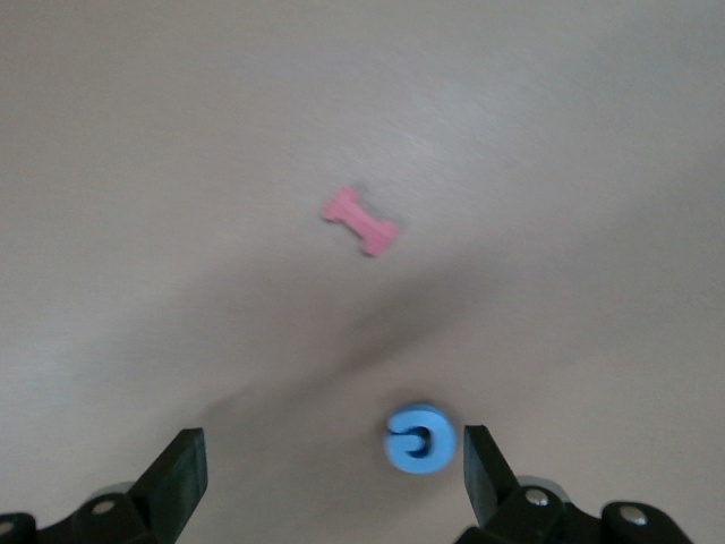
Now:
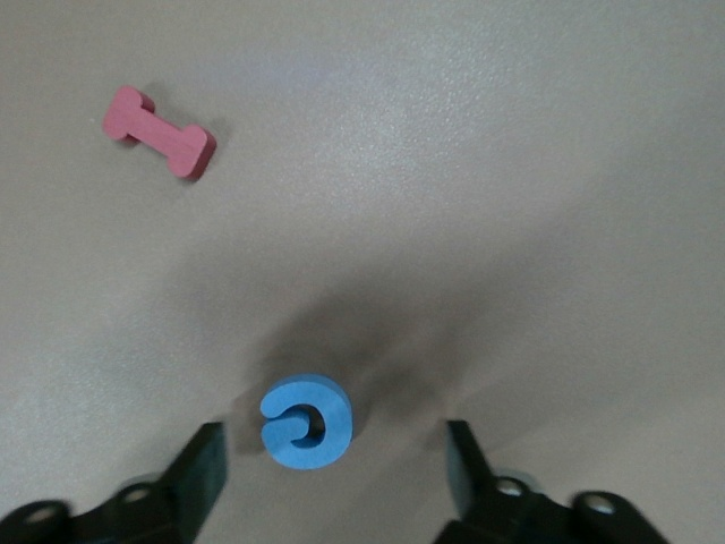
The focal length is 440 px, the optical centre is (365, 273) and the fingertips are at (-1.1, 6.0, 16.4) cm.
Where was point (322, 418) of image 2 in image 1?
[431, 439]
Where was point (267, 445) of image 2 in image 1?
[388, 451]
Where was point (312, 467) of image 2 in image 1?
[416, 472]
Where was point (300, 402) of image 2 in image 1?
[419, 425]
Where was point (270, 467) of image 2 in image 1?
[380, 467]
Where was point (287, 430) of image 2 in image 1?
[404, 442]
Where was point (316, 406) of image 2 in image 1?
[429, 429]
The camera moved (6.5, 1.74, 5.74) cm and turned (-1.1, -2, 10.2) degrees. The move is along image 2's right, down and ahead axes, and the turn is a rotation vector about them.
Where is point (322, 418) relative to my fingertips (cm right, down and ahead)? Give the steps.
In image 1: (431, 439)
Lens distortion: small
With the camera's turn undone = (431, 439) rotated by (1.1, 2, -10.2) degrees = (474, 415)
Disparity in x = 474 - 322 = 152 px
Pixels from centre = 474 - 365 = 109 px
Depth = (focal length · move right - pixels from centre · move ahead) / disparity = (440 · 6.5 - 109 · 5.74) / 152 = (2860 - 625.66) / 152 = 2234.34 / 152 = 14.7 cm
Right of the camera = (x - centre x) · depth / focal length = (322 - 365) · 14.7 / 440 = -1.4 cm
Down from the camera = (y - centre y) · depth / focal length = (418 - 273) · 14.7 / 440 = 4.8 cm
From the fingertips = (right, down, depth) - fingertips = (-1.4, 4.8, 14.7) - (-1.1, 6.0, 16.4) = (-0.3, -1.2, -1.7) cm
Would the fingertips close on that exact spot? maybe
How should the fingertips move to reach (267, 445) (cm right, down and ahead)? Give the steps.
In image 1: (388, 451)
Lens distortion: small
With the camera's turn undone = (388, 451) rotated by (1.1, 2, -10.2) degrees = (433, 434)
Disparity in x = 433 - 267 = 166 px
Pixels from centre = 433 - 365 = 68 px
Depth = (focal length · move right - pixels from centre · move ahead) / disparity = (440 · 6.5 - 68 · 5.74) / 166 = (2860 - 390.32) / 166 = 2469.68 / 166 = 14.9 cm
Right of the camera = (x - centre x) · depth / focal length = (267 - 365) · 14.9 / 440 = -3.3 cm
Down from the camera = (y - centre y) · depth / focal length = (445 - 273) · 14.9 / 440 = 5.8 cm
From the fingertips = (right, down, depth) - fingertips = (-3.3, 5.8, 14.9) - (-1.1, 6.0, 16.4) = (-2.2, -0.2, -1.5) cm
Would the fingertips close on that exact spot? maybe
